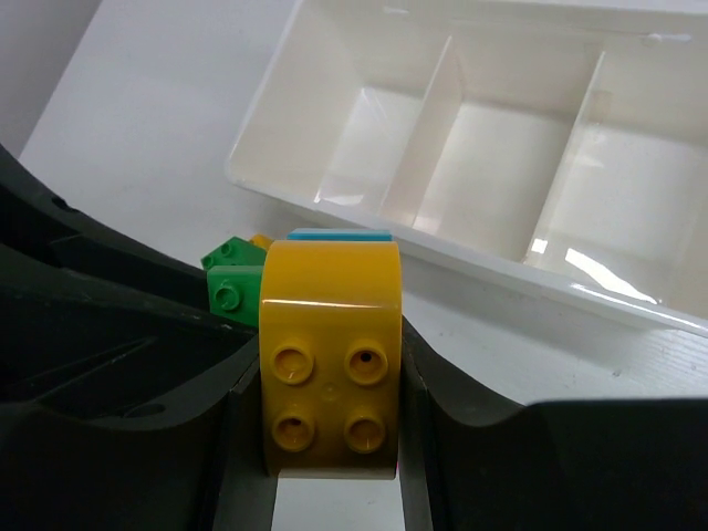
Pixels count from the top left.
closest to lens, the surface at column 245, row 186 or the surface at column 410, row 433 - the surface at column 410, row 433
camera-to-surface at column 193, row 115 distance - 43 centimeters
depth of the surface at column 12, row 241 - 14 centimeters
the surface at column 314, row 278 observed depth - 10 centimeters
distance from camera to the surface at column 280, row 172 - 31 centimeters
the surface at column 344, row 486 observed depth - 30 centimeters
